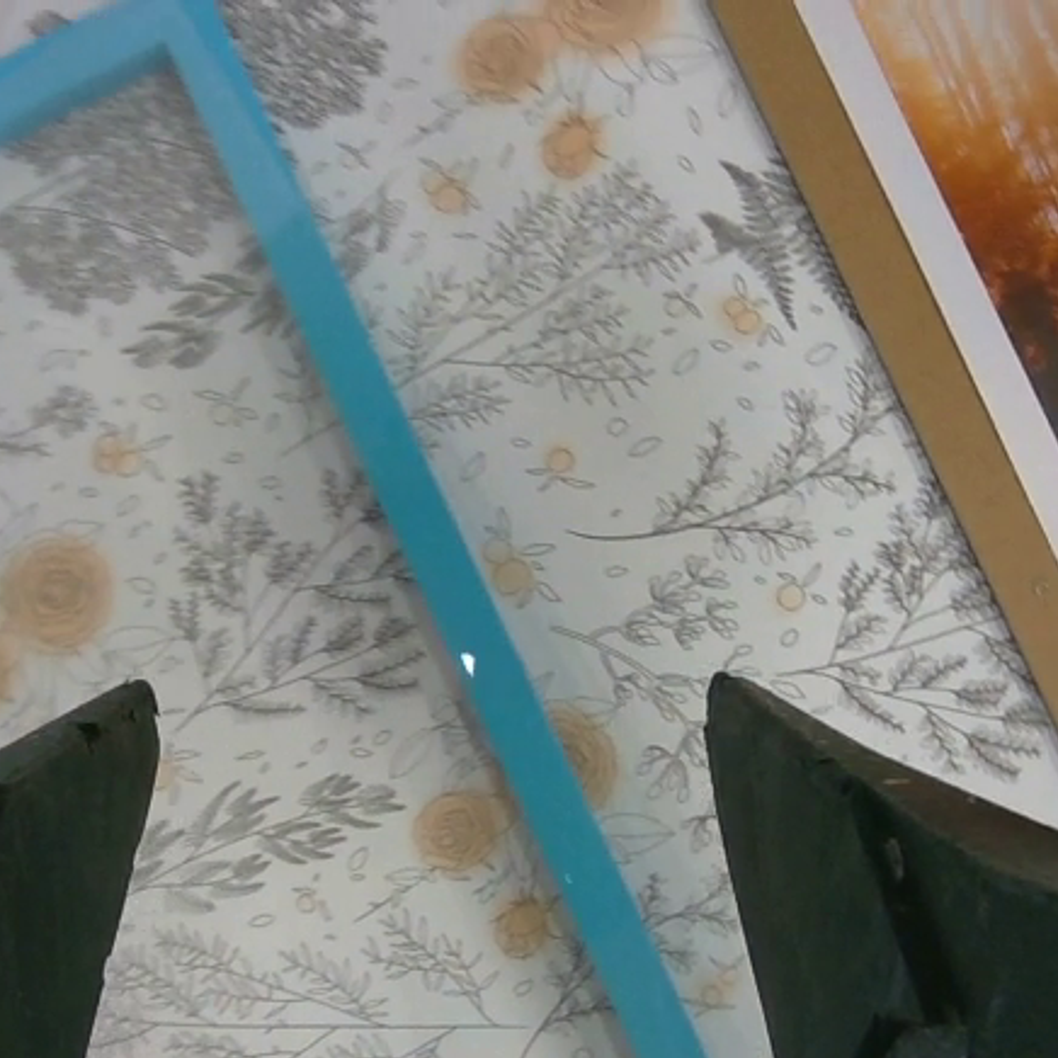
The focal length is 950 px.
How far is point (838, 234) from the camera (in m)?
0.315
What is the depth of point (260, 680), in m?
0.325
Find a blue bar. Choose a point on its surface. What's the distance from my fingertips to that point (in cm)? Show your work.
Where the fingertips would meet: pixel (428, 710), depth ≈ 14.9 cm
Blue bar: pixel (634, 976), depth ≈ 30.7 cm
Forward = object depth - fingertip depth = 30.7 - 14.9 = 15.8 cm
Right of the fingertips ≈ 6.5 cm
Down from the fingertips ≈ 10.7 cm
Distance = √(forward² + right² + down²) = √(15.8² + 6.5² + 10.7²) = 20.2 cm
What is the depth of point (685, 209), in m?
0.321
